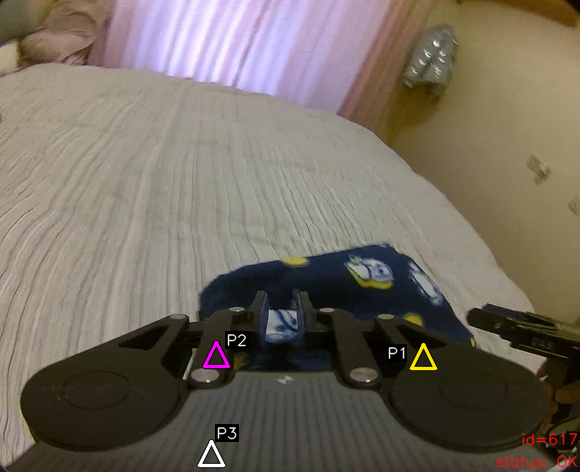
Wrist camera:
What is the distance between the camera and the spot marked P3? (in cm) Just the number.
4.1
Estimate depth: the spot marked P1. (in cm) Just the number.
6.8
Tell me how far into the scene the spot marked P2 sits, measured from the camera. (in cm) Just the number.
7.2
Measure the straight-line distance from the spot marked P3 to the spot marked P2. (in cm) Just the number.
3.4
